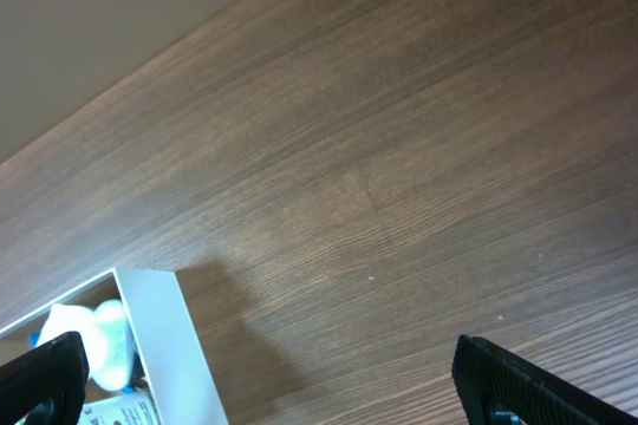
Do you need to move left to be aligned with the box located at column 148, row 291?
=> yep
